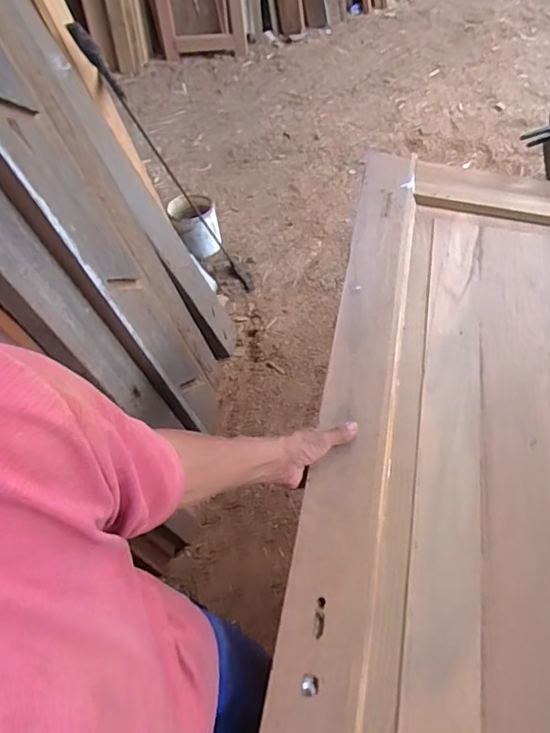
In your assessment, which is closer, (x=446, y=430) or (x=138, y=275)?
(x=446, y=430)

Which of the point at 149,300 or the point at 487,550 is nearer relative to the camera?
the point at 487,550

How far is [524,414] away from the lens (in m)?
0.789

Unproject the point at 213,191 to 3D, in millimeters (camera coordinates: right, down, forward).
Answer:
(-263, -789, 2418)

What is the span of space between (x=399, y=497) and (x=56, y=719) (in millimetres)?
550

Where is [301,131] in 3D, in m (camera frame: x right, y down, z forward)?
(0.152, -1.191, 2.679)

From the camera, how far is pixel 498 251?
3.237 feet

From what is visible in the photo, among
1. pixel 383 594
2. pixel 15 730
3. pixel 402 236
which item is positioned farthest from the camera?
pixel 402 236

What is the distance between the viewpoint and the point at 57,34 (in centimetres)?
109.7

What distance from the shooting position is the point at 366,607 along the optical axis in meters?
0.652

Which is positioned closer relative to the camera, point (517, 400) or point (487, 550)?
point (487, 550)

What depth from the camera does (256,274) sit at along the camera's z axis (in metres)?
2.066

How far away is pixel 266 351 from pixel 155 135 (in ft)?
4.903

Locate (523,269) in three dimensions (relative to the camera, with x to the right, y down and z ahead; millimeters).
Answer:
(474, -185, 957)

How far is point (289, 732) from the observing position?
58.6cm

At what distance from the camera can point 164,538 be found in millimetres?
1486

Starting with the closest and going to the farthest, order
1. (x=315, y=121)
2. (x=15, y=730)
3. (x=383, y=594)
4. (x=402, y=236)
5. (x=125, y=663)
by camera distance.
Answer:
(x=15, y=730) < (x=125, y=663) < (x=383, y=594) < (x=402, y=236) < (x=315, y=121)

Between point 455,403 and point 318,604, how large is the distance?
369 mm

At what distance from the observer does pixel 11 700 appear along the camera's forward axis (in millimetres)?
242

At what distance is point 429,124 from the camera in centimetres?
261.3

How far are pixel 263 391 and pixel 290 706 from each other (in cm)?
119.3

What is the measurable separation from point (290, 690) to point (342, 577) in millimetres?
139

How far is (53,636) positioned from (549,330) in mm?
876
